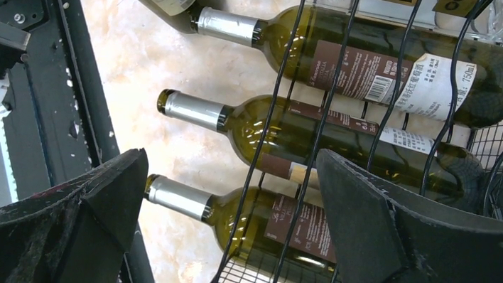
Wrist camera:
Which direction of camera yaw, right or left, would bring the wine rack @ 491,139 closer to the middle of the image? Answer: Right.
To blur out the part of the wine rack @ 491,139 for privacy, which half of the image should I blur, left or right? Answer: Right.
